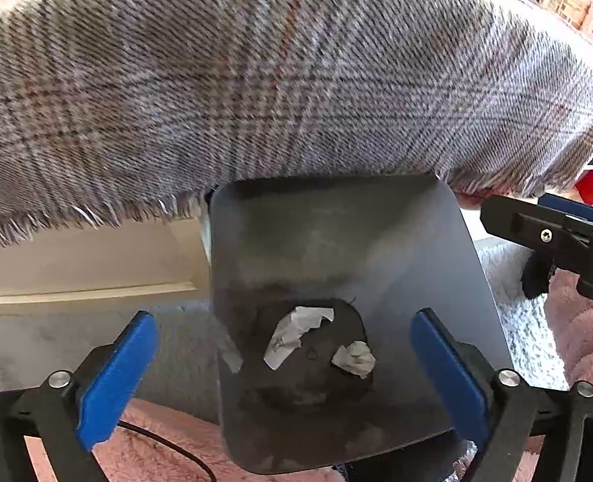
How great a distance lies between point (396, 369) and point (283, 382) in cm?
6.5

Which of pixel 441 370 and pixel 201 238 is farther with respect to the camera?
pixel 201 238

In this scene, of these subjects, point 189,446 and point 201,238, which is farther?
point 201,238

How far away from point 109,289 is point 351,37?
0.375 meters

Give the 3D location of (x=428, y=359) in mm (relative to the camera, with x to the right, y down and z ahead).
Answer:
(45, 40, 95)

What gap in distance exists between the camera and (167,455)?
0.623 ft

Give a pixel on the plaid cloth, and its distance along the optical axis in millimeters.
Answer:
[234,64], 118 millimeters

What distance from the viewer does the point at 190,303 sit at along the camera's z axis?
0.387 meters

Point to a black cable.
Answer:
(182, 453)

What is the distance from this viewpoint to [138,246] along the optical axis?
0.912ft

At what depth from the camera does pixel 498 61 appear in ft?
0.440

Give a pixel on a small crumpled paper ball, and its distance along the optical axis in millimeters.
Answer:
[354, 358], 166 millimeters

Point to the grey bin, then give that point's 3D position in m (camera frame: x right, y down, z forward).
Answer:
(336, 228), at (0.026, -0.008, 0.204)

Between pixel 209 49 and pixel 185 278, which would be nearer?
pixel 209 49

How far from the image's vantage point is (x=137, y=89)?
0.375 feet

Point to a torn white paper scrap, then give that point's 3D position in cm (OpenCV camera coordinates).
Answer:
[293, 334], at (-0.1, 5.2, 16.8)

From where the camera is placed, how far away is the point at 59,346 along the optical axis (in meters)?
0.324

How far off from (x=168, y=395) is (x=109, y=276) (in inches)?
6.35

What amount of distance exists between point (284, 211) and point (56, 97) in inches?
5.96

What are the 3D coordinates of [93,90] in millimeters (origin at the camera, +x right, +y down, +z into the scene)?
(-89, -65, 106)

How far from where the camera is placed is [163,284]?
0.358 metres

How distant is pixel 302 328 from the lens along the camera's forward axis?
17.0 centimetres
